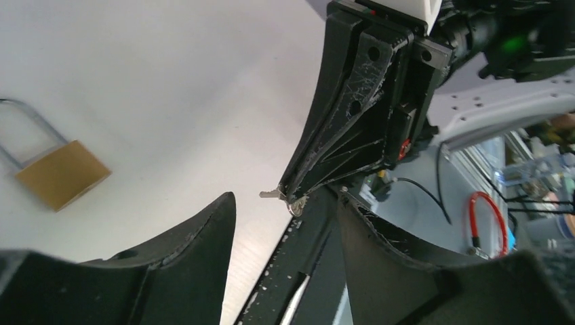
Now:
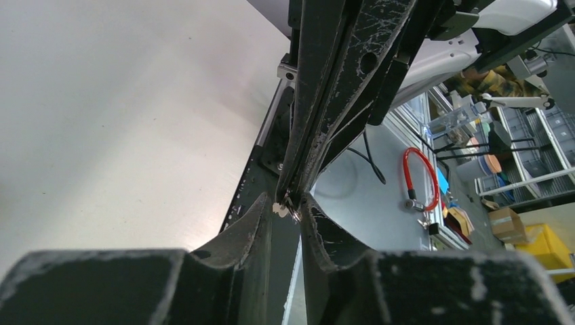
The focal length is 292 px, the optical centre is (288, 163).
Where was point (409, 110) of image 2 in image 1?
[482, 152]
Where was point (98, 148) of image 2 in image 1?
[188, 146]
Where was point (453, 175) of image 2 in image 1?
[522, 231]
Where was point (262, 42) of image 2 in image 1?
hidden
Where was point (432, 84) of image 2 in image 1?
[513, 128]
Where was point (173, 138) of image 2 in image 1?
[250, 147]
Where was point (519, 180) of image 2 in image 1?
out of view
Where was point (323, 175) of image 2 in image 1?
[383, 205]
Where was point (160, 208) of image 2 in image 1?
hidden
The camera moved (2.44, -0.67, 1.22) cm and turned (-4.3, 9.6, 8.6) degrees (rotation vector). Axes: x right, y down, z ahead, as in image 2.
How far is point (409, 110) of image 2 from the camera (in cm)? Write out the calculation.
Match in image 1: (482, 152)
Lens distortion: small
Corrected for the turn = (482, 152) rotated by (4.3, -9.6, -8.6) degrees = (414, 109)
Disparity in x = 414 − 409 = 5 px, too small to triangulate
Estimated depth ≈ 94.7 cm
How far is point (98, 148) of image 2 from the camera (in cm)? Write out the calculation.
Match in image 1: (188, 146)
Lens distortion: small
Corrected for the turn = (188, 146) rotated by (4.3, -9.6, -8.6) degrees = (126, 142)
Disparity in x = 126 − 98 = 28 px
Pixels from centre = 126 − 288 = -162 px
Depth = (focal length × move right − pixels from centre × move ahead) ÷ disparity = (292 × 2.44 − (-162) × 1.22) ÷ 28 = (712.48 − (-197.64)) ÷ 28 = 910.12 ÷ 28 = 32.5 cm
